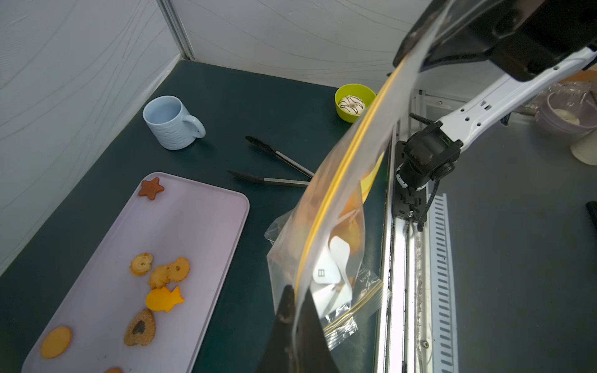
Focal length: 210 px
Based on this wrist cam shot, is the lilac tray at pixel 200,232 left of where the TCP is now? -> yes
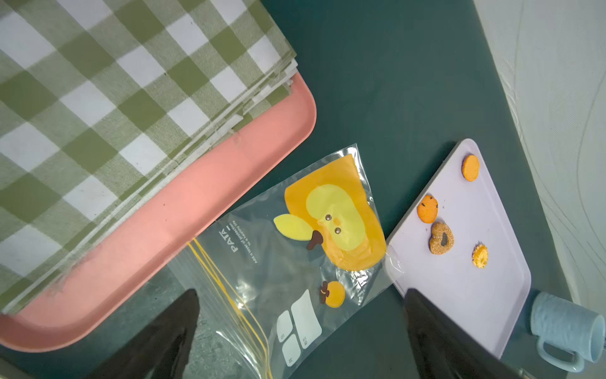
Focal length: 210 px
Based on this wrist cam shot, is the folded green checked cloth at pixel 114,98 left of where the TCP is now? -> yes
